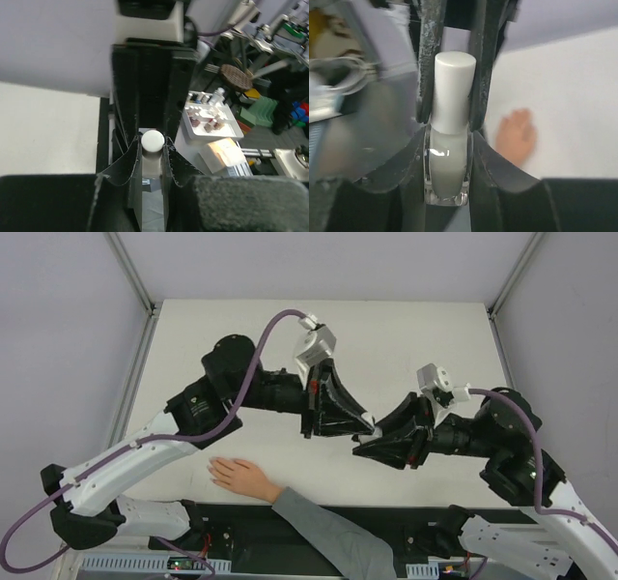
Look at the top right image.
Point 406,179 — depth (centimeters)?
About 7.8 centimeters from the camera.
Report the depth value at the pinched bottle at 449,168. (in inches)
It's roughly 4.1 inches from the lens.
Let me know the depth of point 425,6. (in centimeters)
Roughly 10.9 centimeters from the viewpoint.
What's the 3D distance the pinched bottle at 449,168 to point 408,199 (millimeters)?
That's roughly 32 millimeters.
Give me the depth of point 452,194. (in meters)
0.113 meters from the camera.
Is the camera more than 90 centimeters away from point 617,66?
No
